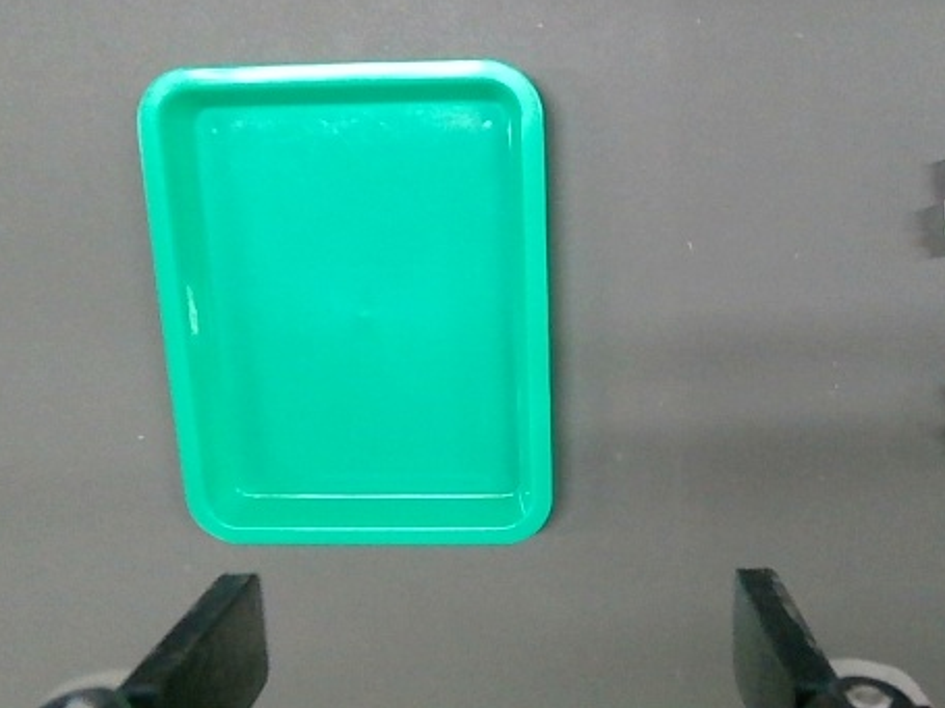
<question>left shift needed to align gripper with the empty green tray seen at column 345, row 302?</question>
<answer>yes</answer>
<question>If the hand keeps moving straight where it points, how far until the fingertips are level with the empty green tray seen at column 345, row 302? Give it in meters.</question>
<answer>0.407 meters</answer>
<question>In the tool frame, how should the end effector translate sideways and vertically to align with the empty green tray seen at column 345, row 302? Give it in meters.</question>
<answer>0.136 meters to the left; 0.040 meters up</answer>
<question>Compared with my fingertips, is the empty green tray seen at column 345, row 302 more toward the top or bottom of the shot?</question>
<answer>top</answer>
